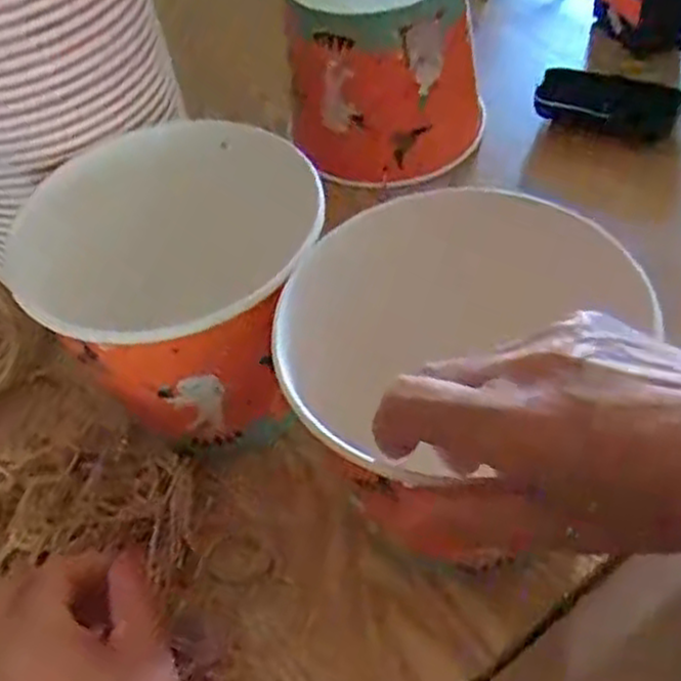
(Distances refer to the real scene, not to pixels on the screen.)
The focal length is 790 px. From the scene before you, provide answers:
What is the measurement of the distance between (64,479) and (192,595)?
10.3 centimetres

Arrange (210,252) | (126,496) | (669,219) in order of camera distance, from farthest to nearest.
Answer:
(669,219) → (210,252) → (126,496)

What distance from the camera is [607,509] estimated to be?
258mm

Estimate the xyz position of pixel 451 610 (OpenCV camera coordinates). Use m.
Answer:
(0.055, 0.135, 0.396)

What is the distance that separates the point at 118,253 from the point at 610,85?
1.290ft

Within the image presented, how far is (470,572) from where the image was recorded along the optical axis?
1.309ft

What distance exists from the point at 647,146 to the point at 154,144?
1.251 feet

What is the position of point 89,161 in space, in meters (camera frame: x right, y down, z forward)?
(-0.157, -0.112, 0.491)

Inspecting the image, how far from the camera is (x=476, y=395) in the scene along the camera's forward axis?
0.260 metres

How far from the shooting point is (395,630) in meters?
0.397

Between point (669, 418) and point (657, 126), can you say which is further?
point (657, 126)

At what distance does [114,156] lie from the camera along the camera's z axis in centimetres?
48.9

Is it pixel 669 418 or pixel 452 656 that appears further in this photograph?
pixel 452 656

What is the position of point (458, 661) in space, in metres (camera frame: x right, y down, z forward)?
(0.057, 0.156, 0.389)

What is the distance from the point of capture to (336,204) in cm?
61.5

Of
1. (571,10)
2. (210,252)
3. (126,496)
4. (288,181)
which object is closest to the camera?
(126,496)

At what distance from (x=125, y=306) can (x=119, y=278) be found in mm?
25

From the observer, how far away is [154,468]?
0.443 meters

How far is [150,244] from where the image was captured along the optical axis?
540mm

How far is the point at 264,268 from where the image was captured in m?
0.553

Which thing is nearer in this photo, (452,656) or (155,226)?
(452,656)

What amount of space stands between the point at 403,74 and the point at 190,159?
172 millimetres

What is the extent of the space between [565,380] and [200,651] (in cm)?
24.8
